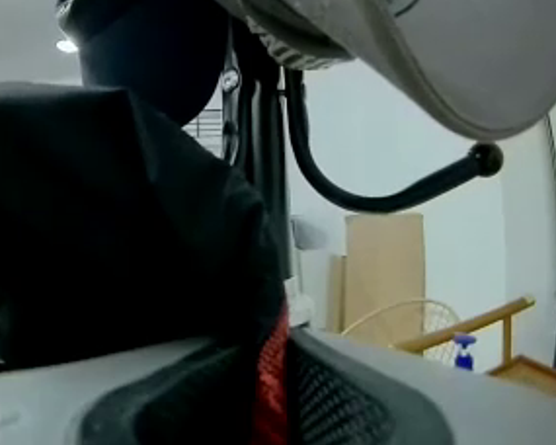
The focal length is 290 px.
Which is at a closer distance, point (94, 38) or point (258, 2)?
point (258, 2)

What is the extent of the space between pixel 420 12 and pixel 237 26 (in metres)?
0.096

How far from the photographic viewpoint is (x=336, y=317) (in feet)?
5.408

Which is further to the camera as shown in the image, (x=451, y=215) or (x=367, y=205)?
(x=451, y=215)

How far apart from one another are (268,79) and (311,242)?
203.8cm

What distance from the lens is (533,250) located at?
61.1cm

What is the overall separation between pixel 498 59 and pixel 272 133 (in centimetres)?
11.0

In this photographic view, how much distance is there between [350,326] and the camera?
1474 millimetres

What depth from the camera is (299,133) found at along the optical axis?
0.159 metres

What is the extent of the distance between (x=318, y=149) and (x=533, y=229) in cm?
138.1

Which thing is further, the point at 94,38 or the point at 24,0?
the point at 24,0

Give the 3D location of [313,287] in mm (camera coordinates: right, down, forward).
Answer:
(219, 411, 1840)

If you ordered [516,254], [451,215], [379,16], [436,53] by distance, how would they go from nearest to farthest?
[379,16], [436,53], [516,254], [451,215]

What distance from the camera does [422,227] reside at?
962 millimetres

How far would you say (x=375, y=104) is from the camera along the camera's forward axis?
3.825 ft

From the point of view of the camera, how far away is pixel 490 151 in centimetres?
14.2

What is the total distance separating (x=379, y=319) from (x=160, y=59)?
1.269m

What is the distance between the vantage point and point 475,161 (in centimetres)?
14.5

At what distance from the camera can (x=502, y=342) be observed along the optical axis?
0.547m

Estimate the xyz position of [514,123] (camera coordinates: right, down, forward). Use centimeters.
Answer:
(6.7, -2.6, 6.7)

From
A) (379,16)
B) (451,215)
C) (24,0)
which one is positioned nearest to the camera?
(379,16)

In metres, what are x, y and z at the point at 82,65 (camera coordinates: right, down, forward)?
(-0.125, -0.096, 0.149)

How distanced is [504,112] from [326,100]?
1.781m
